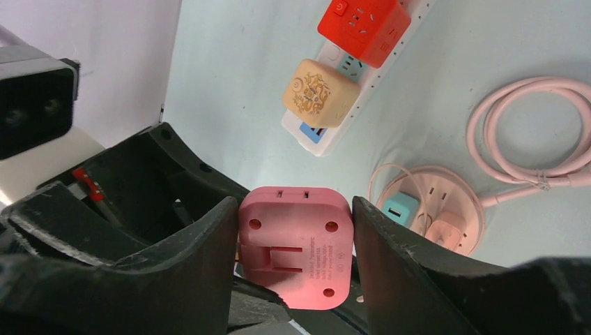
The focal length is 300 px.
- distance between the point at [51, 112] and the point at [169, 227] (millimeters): 89
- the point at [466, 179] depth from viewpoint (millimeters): 315
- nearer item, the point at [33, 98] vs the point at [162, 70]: point at [33, 98]
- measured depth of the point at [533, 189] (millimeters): 273
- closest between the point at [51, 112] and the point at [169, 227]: point at [51, 112]
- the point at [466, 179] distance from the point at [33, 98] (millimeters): 353
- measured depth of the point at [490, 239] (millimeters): 307
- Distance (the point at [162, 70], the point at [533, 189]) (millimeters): 672
